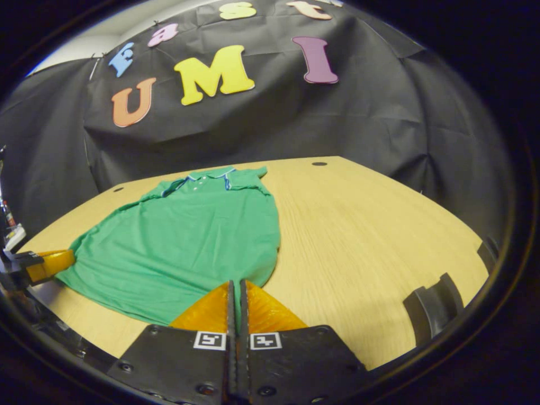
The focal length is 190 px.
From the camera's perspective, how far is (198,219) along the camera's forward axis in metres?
0.303

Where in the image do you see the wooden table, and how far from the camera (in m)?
[362, 235], 0.218 m

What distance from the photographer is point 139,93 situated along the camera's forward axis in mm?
578

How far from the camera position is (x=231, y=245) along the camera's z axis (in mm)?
226

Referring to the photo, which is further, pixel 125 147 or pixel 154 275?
pixel 125 147

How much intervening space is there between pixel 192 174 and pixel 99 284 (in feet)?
1.686

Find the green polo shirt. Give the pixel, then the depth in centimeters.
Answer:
(184, 238), 24.6 centimeters

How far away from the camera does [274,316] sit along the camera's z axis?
8.8 cm

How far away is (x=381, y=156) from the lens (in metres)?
0.608

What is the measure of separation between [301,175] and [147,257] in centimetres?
42.9

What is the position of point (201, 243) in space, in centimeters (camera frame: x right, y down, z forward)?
(-9.6, 6.6, 23.5)

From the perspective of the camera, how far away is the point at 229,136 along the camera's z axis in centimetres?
69.8

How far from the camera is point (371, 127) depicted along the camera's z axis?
588mm

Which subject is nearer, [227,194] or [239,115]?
[227,194]

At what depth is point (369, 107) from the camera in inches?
21.72

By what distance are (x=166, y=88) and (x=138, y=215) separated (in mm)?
742

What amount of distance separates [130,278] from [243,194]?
28.3 centimetres

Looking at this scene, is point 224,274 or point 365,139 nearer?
point 224,274

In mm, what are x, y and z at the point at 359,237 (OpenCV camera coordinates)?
(122, 51, 215)
